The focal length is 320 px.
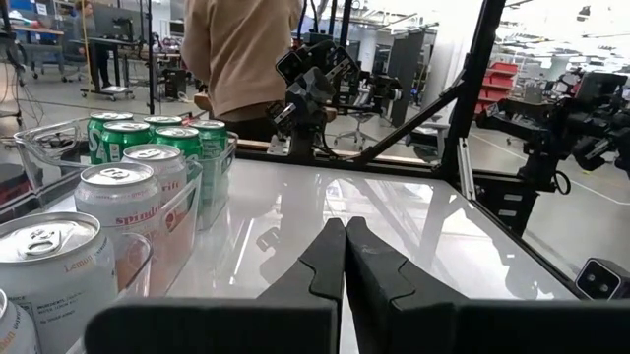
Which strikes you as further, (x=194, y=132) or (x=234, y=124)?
(x=234, y=124)

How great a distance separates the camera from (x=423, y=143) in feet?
11.142

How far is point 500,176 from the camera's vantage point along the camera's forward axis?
837 millimetres

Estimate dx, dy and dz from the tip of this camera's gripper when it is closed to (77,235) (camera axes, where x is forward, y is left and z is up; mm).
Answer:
(84, 158, -15)

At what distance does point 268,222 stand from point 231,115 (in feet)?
1.563

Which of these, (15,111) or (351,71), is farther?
(15,111)

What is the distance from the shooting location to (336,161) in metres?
0.784

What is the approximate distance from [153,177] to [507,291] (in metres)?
0.439

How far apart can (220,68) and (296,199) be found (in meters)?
0.482

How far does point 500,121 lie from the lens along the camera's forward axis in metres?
0.881

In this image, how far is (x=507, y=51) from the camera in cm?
386.8

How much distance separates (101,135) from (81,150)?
0.195 m

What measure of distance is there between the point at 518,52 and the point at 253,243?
4.542 metres

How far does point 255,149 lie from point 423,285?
31.31 inches

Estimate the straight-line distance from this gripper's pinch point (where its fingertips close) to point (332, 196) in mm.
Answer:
506

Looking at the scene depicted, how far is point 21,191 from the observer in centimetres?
45.4

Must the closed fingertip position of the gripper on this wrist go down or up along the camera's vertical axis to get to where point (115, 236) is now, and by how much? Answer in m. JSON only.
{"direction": "down", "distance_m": 0.027}

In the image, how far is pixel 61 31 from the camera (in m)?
4.165

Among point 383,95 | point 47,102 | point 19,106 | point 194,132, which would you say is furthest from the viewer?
point 47,102

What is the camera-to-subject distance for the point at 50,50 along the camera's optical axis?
4278 mm

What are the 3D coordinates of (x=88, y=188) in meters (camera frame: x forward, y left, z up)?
(0.251, 0.182, -0.007)

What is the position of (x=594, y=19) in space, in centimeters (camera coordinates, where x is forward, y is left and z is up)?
(345.8, -303.3, 176.0)

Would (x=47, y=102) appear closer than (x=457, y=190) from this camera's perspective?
No

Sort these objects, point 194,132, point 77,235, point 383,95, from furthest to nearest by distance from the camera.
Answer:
point 383,95 > point 194,132 > point 77,235

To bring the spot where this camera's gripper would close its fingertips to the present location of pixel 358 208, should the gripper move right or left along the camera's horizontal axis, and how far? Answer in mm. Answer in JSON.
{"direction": "right", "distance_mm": 65}

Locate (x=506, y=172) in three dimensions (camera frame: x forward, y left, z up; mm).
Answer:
(942, -564, 21)

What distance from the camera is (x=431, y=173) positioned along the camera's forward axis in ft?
2.684
